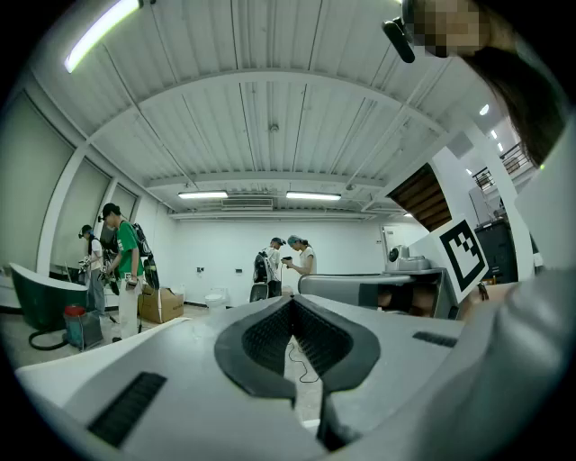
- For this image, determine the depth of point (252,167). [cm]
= 246.5
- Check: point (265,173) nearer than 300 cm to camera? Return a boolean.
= true
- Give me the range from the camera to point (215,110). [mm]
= 1306
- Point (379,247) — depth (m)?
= 4.086
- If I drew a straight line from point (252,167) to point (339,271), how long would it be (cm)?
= 353.6
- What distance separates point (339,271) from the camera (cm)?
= 374.8
